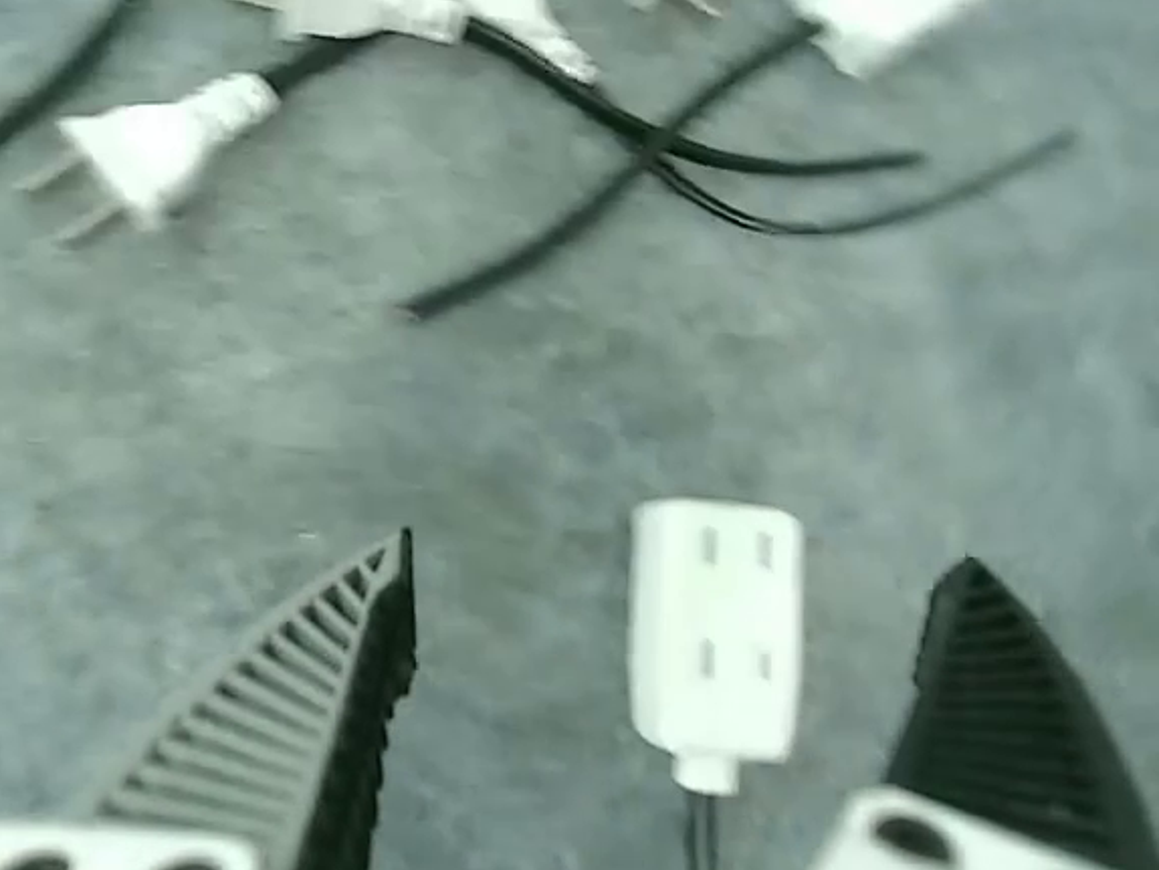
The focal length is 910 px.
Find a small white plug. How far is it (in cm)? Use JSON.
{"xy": [146, 152], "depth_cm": 18.1}
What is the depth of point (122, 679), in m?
0.174
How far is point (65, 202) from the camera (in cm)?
18.8
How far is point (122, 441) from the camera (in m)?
0.182
